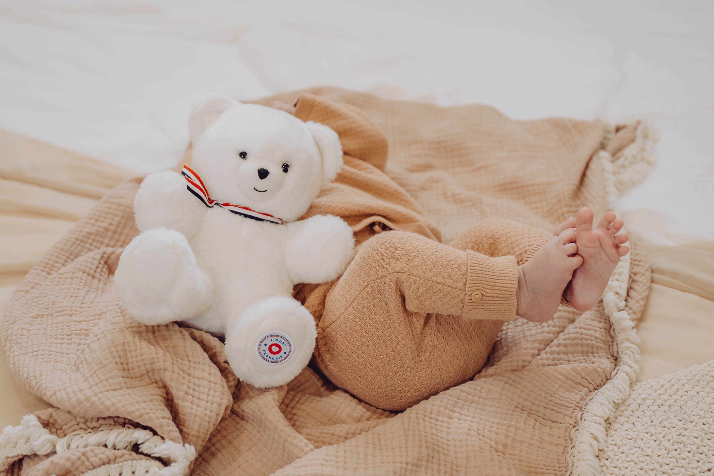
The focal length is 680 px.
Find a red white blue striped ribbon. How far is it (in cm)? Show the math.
Location: (211, 203)
Endpoints: (180, 174), (282, 224)
Apparent size = √((282 - 180)² + (224 - 174)²) = 114 px
Physical size ≈ 10.6 cm
Distance = focal length × physical size / apparent size = 680 × 10.6 / 114 = 63.2 cm
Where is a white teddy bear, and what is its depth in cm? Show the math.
Location: (239, 237)
Endpoints: (235, 372), (256, 106)
Apparent size = √((256 - 235)² + (372 - 106)²) = 267 px
Physical size ≈ 24.5 cm
Distance = focal length × physical size / apparent size = 680 × 24.5 / 267 = 62.4 cm
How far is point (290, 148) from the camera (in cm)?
62.2
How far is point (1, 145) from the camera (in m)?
0.865
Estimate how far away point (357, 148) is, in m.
0.832
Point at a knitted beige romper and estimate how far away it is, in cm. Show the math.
Location: (404, 280)
Endpoints: (344, 104), (443, 389)
Apparent size = √((443 - 344)² + (389 - 104)²) = 302 px
Physical size ≈ 27.9 cm
Distance = focal length × physical size / apparent size = 680 × 27.9 / 302 = 62.8 cm
